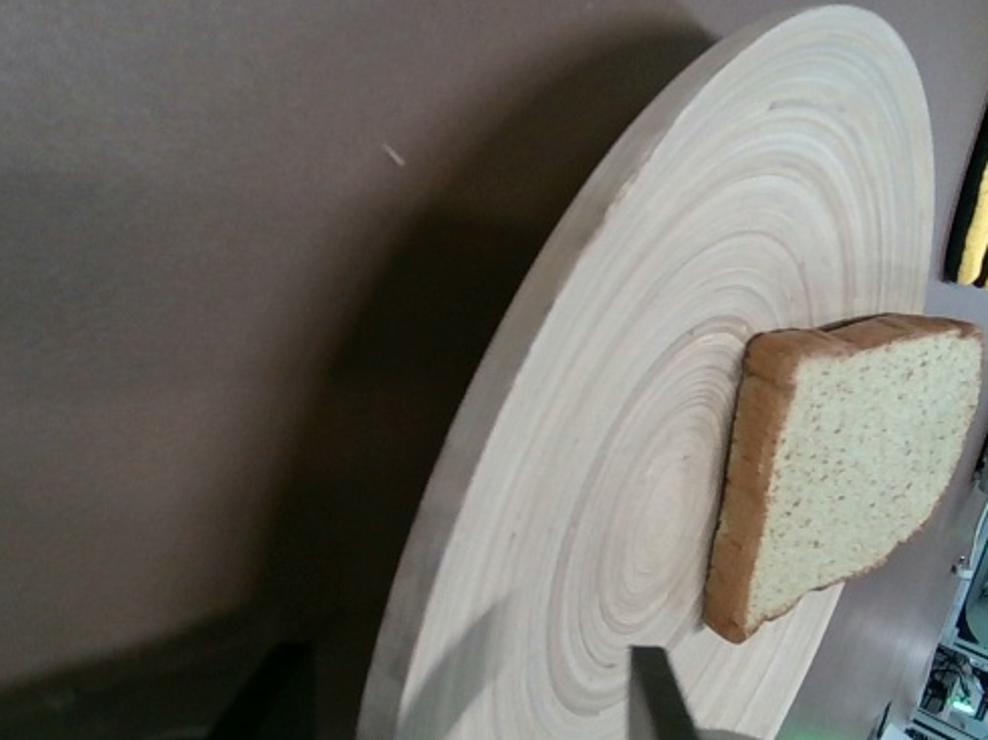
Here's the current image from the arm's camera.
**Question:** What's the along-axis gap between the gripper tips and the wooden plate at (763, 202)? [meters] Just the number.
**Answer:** 0.054

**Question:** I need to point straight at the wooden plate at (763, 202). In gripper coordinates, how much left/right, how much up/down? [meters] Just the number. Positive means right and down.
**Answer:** +0.075, -0.106

